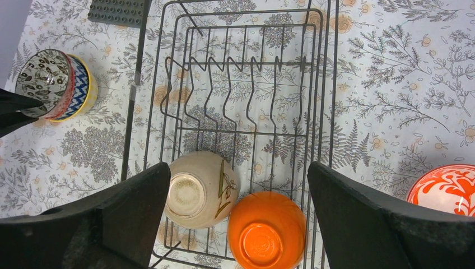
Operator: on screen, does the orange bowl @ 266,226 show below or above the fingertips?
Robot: below
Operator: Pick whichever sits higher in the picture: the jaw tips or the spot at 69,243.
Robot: the jaw tips
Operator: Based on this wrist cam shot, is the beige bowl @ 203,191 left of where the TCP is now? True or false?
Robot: true
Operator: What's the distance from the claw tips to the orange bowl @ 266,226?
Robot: 17.6 cm
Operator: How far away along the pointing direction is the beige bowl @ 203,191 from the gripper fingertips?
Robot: 6.4 cm
